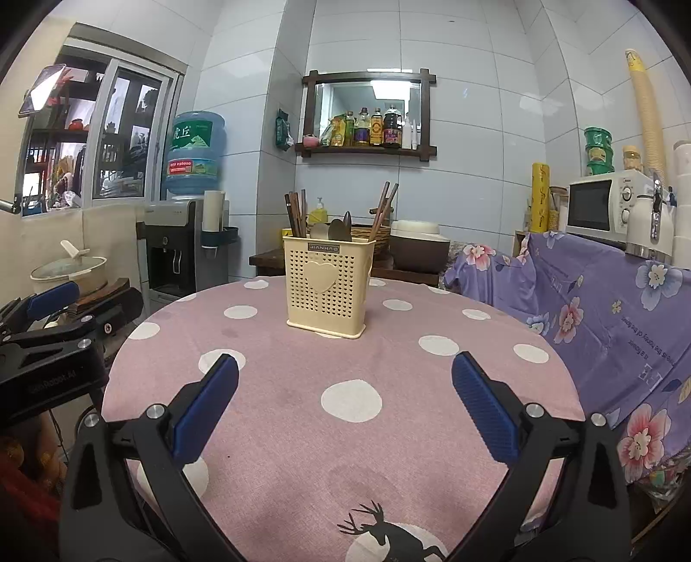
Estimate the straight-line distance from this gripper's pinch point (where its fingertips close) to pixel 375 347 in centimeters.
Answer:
28.2

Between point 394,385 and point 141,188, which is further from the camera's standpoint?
point 141,188

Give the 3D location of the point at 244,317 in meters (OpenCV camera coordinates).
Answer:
(-0.193, 0.072, 0.482)

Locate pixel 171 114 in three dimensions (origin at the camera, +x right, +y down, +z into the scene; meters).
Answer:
(-0.909, -0.861, 0.964)

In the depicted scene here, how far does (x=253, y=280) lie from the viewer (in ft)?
2.42

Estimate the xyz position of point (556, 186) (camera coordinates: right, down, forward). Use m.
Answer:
(1.039, -0.453, 0.935)

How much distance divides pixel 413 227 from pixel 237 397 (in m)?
0.82

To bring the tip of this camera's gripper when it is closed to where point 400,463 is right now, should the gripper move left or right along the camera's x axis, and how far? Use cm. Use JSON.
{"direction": "right", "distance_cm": 4.7}

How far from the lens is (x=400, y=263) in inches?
39.16

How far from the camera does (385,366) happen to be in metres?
0.35

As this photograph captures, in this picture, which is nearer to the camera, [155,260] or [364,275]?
[364,275]

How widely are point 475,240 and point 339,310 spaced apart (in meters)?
1.19

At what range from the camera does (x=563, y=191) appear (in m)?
0.90

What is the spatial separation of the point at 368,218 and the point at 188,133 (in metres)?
1.03

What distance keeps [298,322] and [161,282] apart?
0.99 m

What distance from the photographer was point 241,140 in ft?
3.52

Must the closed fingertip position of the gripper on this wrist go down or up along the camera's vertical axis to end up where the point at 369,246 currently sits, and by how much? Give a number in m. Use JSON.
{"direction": "up", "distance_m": 0.086}

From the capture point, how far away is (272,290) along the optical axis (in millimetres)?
662

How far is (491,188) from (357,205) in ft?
2.53

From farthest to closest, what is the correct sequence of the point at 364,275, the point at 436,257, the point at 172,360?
the point at 436,257
the point at 364,275
the point at 172,360

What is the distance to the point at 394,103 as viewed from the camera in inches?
49.53

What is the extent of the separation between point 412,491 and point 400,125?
1.44m

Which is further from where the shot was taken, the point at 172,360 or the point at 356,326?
the point at 356,326

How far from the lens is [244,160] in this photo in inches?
43.02

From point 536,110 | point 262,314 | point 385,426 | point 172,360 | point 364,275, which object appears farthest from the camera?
point 536,110

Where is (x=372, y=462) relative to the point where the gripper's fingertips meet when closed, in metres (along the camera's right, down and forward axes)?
(0.023, 0.121, 0.059)

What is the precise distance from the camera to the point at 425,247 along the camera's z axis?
0.92 m
